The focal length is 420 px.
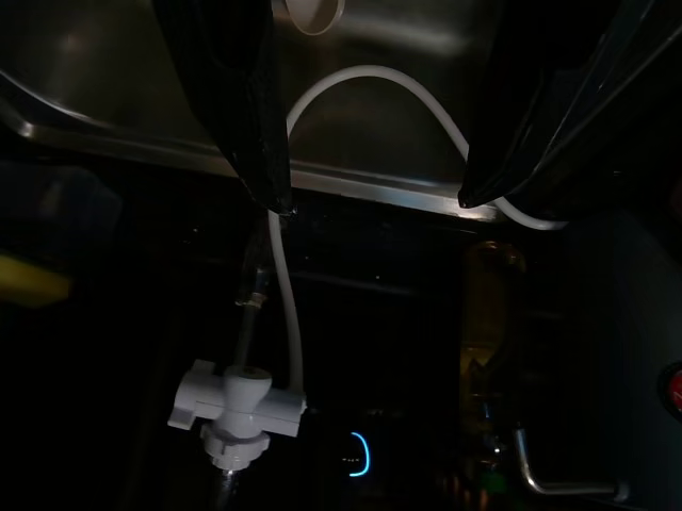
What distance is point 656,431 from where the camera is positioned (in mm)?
315

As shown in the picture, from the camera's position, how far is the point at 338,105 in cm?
47.4

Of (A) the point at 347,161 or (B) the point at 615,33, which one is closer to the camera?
(B) the point at 615,33

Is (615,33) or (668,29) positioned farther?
(668,29)

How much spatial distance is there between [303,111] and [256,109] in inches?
16.65

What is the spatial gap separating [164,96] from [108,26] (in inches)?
3.49

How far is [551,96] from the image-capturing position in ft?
0.225

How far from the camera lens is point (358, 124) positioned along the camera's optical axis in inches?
18.46

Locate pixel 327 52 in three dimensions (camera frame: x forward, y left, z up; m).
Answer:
(0.478, 0.011, 0.244)

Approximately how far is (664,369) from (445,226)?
0.240 m

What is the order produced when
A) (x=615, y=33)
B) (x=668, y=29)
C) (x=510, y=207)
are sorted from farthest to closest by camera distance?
1. (x=510, y=207)
2. (x=668, y=29)
3. (x=615, y=33)

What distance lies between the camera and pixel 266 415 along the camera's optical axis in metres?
0.277

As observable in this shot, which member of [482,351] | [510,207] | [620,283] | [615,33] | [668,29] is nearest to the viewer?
[615,33]

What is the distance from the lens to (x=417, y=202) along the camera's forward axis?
46.1 cm

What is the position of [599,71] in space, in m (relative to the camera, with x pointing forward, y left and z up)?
(0.065, -0.041, 0.030)

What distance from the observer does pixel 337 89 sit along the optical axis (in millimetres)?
476

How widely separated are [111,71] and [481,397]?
0.520m

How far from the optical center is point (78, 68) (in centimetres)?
41.9

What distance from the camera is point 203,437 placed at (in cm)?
27.8

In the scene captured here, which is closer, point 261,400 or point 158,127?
point 261,400

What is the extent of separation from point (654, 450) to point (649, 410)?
2.8cm

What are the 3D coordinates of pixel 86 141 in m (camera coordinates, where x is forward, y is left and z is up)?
(0.443, 0.264, 0.133)

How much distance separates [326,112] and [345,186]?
3.55 inches
